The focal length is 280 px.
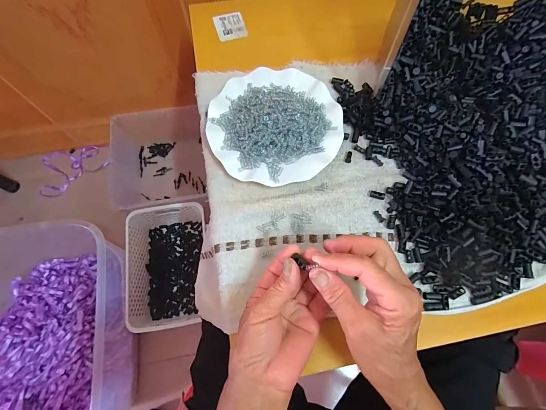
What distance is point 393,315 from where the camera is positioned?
22.5 centimetres

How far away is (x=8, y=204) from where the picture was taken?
2.901 ft

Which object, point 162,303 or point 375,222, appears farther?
point 162,303

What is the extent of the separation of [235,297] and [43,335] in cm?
60.8

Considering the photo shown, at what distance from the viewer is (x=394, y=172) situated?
1.291 ft

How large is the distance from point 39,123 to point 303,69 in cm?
93.0

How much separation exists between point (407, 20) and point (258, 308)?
0.343 metres

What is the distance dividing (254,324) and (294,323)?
0.052 metres

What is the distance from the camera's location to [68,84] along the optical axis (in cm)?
72.2

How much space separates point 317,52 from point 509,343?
50.4 centimetres

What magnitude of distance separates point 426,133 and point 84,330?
820 mm

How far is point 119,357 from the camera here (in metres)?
0.678

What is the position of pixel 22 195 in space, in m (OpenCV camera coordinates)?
(-0.802, -0.031, 0.901)

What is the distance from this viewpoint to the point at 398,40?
32.4cm

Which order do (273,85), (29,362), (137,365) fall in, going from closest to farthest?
(273,85) < (29,362) < (137,365)

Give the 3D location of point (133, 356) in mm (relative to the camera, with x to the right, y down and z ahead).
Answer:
(-353, 382, 711)

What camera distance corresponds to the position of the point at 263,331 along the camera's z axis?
0.831 feet

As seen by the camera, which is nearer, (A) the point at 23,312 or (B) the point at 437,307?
(B) the point at 437,307

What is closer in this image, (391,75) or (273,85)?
(391,75)

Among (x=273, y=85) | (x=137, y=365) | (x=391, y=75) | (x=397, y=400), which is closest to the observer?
(x=397, y=400)

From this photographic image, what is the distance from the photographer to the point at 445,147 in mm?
363

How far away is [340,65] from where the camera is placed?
1.480ft

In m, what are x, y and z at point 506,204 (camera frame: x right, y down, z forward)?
(0.283, -0.001, 0.343)
